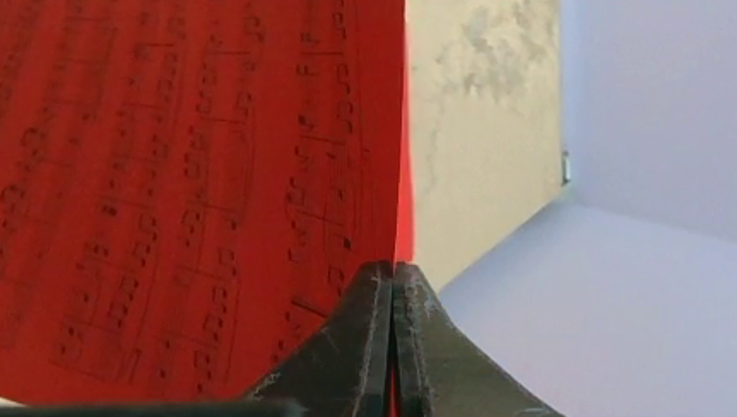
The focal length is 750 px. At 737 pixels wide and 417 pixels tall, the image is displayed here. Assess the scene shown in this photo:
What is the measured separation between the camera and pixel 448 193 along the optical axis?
68.0cm

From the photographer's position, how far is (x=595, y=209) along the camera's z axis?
0.856 metres

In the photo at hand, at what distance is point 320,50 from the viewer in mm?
163

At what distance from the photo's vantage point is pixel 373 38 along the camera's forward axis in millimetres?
149

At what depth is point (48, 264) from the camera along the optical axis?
0.707 feet

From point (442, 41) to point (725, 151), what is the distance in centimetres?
33.0

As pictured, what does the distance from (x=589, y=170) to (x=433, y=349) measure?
799 millimetres

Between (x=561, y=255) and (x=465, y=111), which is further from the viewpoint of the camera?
(x=561, y=255)

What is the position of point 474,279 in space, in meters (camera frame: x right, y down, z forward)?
(0.108, 0.071, 0.753)

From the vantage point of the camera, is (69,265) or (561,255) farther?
(561,255)

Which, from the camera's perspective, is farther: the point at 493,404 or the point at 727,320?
the point at 727,320

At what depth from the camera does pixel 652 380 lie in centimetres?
59.7

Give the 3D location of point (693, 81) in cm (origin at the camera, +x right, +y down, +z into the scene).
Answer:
(32.7, -12.8, 72.7)

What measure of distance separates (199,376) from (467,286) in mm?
588

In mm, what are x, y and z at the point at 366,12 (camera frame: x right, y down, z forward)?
(0, -40, 151)

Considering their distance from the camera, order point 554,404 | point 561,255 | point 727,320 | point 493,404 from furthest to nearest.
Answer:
point 561,255 → point 727,320 → point 554,404 → point 493,404

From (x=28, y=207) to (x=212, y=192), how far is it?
7.4 cm

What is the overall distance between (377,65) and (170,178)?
74 mm

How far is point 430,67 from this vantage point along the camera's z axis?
0.617 meters

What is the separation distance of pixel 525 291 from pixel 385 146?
0.610 meters

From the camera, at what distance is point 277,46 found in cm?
17.5

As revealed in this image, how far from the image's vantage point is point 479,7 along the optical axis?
0.650m

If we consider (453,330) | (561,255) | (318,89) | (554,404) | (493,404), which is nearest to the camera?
(493,404)
